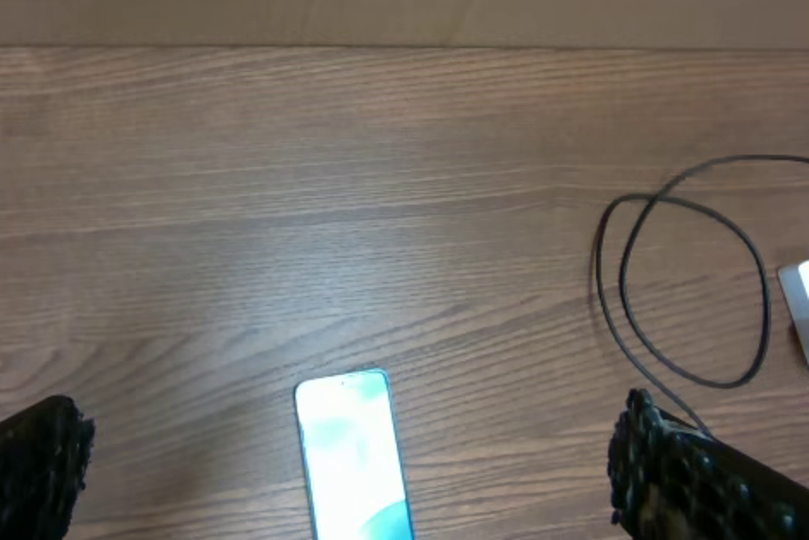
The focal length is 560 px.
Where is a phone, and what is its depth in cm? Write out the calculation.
Position in the image: (342, 403)
Endpoints: (304, 467), (399, 453)
Size in the image = √((399 - 304)² + (467 - 453)²) = 96 px
Physical size ≈ 7.6 cm
Distance from the camera = focal length · physical size / size in the image = 560 · 7.6 / 96 = 44.3 cm
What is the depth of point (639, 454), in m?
0.092
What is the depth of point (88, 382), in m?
0.415
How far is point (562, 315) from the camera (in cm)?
51.4
